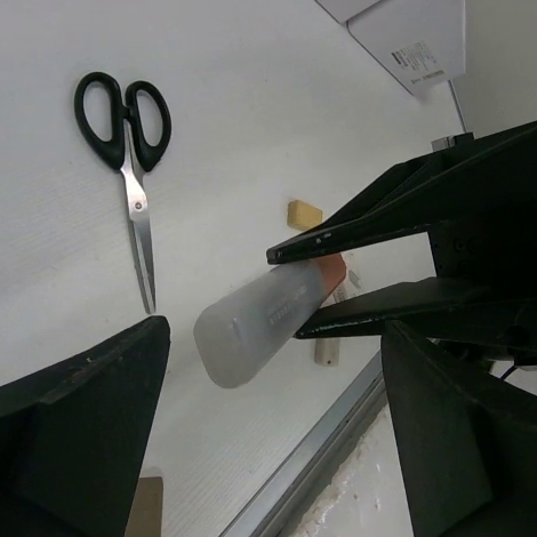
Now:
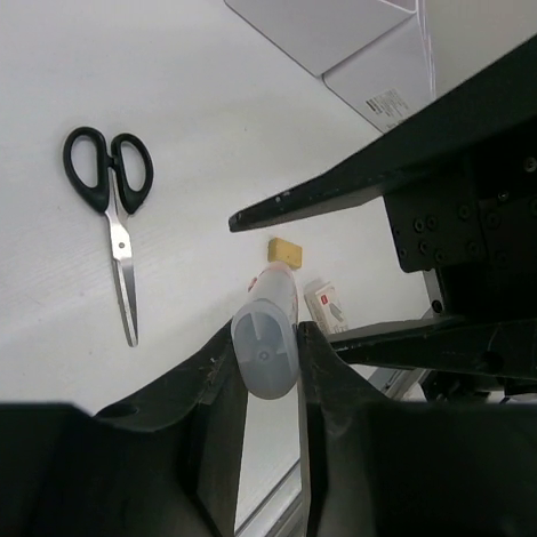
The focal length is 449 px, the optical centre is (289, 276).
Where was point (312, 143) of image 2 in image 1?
[334, 98]
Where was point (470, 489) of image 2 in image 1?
on the gripper
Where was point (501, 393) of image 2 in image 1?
[508, 363]
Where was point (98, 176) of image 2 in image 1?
[113, 129]
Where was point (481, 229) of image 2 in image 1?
moved
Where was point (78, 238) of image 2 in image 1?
[92, 197]
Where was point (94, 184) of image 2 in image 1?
[108, 137]
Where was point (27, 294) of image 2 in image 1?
[40, 257]
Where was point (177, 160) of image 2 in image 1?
[196, 113]
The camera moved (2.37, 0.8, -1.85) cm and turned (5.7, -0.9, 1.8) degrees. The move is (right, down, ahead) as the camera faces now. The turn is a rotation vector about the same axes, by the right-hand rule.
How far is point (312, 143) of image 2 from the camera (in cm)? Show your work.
In image 1: (334, 98)
Lens distortion: small
Without the rotation = (334, 98) rotated by (-5.7, 0.9, -1.8) degrees = (335, 146)
Parallax in x = 335 - 312 = 23 px
Pixels from centre = 335 - 289 = 46 px
Depth = (focal length * move right - pixels from centre * move ahead) / parallax = (449 * 2.37 - 46 * (-1.85)) / 23 = (1064.13 - (-85.1)) / 23 = 1149.23 / 23 = 50.0 cm
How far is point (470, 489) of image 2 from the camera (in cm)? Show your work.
In image 1: it moves with the camera, so can't triangulate
Estimated depth ≈ 3.0 cm
